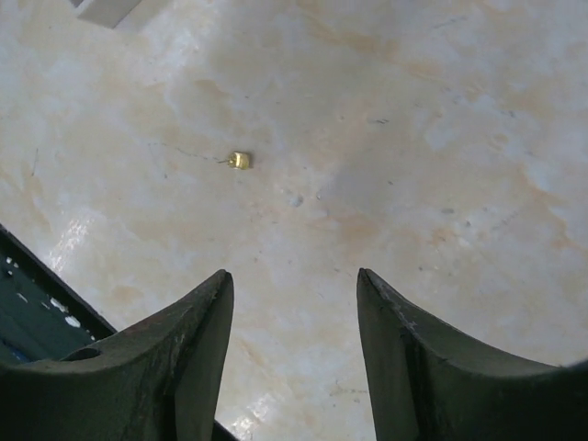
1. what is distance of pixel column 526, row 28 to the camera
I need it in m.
Roughly 0.185 meters.
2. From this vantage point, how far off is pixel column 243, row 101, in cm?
Pixel column 243, row 101 sits about 22.6 centimeters away.
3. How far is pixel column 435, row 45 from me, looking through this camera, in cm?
The camera is 19.7 centimeters from pixel column 435, row 45.
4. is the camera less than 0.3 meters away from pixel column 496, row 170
Yes.
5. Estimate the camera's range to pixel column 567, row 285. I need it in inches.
8.3 inches from the camera.
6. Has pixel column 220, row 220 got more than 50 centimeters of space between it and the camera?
No.
